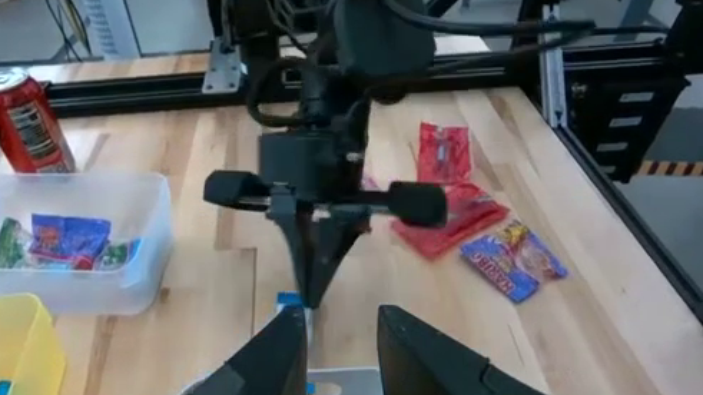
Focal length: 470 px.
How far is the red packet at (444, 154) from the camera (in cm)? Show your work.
Real size ≈ 6.0 cm
Opposite edges: (418, 152), (470, 156)
Size in the image = √((470 − 418)² + (156 − 152)²) = 52 px
Distance = focal length × real size / size in the image = 470 × 6.0 / 52 = 54.2 cm
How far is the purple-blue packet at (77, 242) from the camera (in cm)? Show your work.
Real size ≈ 7.0 cm
Opposite edges: (33, 239), (105, 245)
Size in the image = √((105 − 33)² + (245 − 239)²) = 72 px
Distance = focal length × real size / size in the image = 470 × 7.0 / 72 = 45.7 cm
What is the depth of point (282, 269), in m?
0.436
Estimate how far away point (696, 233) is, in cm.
155.3
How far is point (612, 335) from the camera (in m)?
0.367
